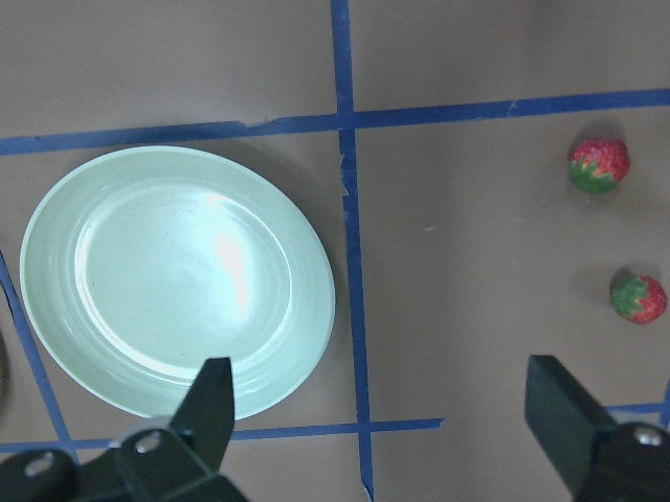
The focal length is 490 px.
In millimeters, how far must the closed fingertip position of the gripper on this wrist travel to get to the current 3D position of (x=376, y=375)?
212

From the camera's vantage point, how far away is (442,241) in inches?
12.69

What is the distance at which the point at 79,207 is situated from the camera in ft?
0.978

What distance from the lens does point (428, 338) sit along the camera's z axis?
352 millimetres

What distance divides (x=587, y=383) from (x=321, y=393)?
0.201 meters

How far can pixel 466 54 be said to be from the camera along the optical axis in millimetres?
279

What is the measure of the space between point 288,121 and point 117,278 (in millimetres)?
154

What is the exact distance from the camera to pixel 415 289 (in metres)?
0.336

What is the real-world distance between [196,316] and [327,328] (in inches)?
3.63

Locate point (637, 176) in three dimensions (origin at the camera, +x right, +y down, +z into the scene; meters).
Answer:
(0.185, -0.046, 0.308)

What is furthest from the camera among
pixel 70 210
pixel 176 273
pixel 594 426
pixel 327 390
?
pixel 327 390

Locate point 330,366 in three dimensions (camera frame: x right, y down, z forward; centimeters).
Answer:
(-0.9, 8.6, 36.0)

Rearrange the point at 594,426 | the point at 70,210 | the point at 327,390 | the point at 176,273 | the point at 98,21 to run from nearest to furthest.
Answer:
the point at 594,426, the point at 98,21, the point at 70,210, the point at 176,273, the point at 327,390

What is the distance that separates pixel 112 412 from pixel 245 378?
0.380 ft

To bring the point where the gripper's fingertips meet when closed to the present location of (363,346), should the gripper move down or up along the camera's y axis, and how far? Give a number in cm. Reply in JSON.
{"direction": "down", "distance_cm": 3.1}

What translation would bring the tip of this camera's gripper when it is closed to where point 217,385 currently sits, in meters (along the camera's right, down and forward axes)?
(-0.044, -0.004, -0.033)

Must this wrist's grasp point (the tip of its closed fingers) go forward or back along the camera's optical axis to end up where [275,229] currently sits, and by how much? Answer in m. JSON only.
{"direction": "forward", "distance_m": 0.148}

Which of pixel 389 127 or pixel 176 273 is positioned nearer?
pixel 389 127

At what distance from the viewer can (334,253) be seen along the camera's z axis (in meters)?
0.325

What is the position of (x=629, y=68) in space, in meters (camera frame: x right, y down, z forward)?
(0.166, -0.105, 0.283)

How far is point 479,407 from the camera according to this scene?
37.6 cm

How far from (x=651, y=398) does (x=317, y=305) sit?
27.3cm

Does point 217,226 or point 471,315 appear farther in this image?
point 471,315

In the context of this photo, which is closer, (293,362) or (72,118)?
(72,118)

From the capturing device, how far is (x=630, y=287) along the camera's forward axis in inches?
12.52

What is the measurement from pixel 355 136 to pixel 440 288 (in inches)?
4.68

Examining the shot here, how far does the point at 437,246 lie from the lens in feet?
1.063
